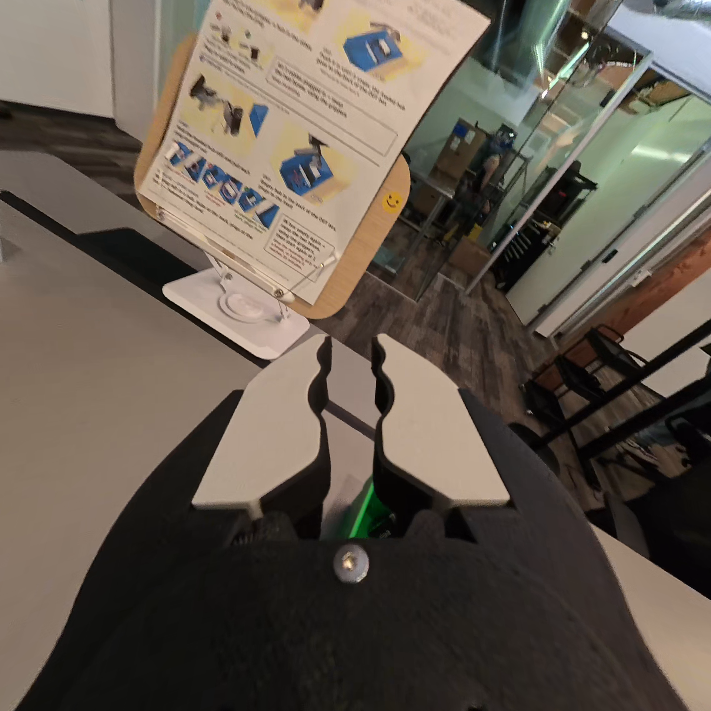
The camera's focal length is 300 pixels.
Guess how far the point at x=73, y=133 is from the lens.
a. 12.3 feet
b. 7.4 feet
b

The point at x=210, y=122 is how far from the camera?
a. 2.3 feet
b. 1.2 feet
b

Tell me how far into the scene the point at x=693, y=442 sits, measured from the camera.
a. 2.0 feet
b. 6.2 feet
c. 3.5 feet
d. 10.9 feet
b

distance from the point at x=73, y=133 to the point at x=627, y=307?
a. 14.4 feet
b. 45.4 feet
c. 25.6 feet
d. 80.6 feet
a

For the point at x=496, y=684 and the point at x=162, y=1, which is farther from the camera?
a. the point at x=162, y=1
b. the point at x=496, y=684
a

